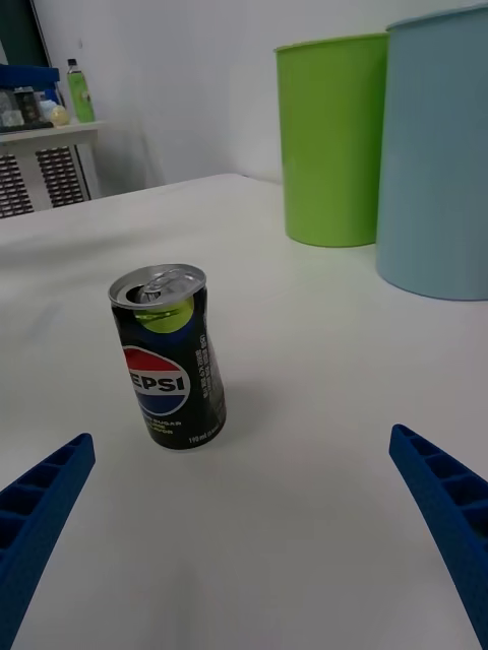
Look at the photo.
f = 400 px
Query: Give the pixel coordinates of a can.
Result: 170,358
